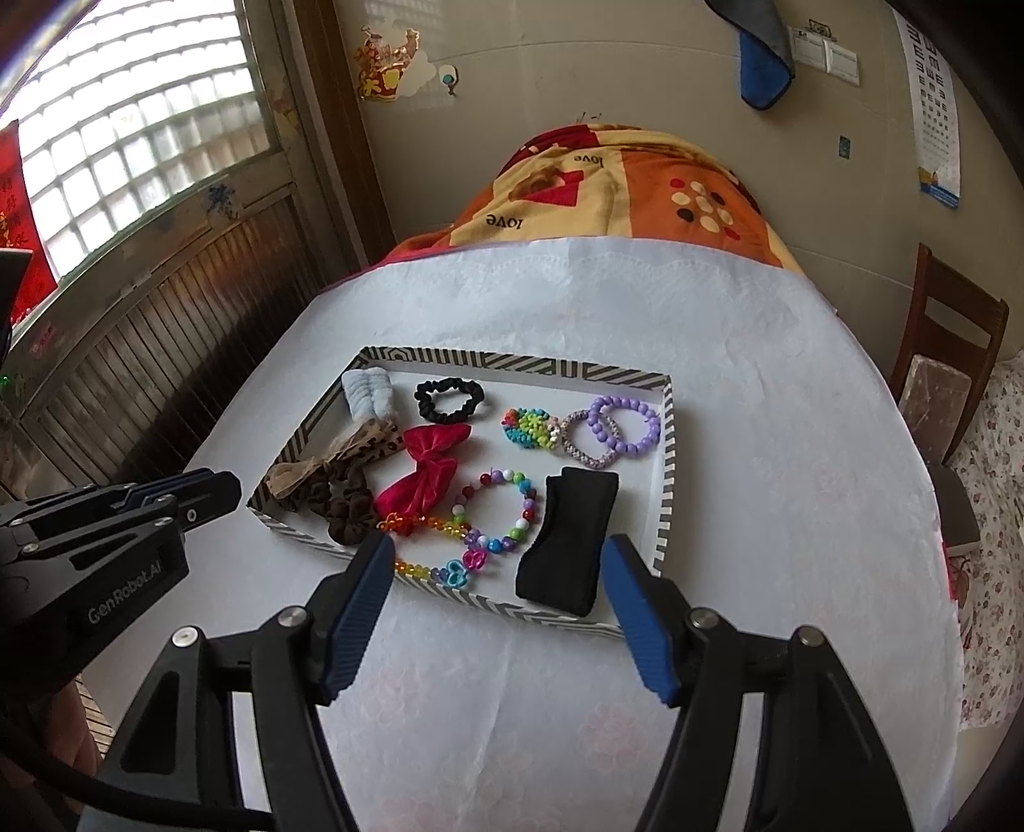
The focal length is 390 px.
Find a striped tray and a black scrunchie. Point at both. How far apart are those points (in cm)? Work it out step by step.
Striped tray: at (492, 365), depth ~ 38.8 cm
Black scrunchie: at (471, 388), depth ~ 38.2 cm
Gap across the image ~ 3.2 cm
Depth gap = 38.8 - 38.2 = 0.6 cm
Straight-line distance = sqrt(gap across the image**2 + depth gap**2) = sqrt(3.2**2 + 0.6**2) = 3.3 cm
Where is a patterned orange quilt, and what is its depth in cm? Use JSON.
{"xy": [581, 180], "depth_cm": 54.3}
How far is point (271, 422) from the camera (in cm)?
41.9
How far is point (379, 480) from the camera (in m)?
0.338
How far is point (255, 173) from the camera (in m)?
0.475
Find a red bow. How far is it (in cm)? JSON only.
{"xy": [417, 492], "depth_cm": 30.2}
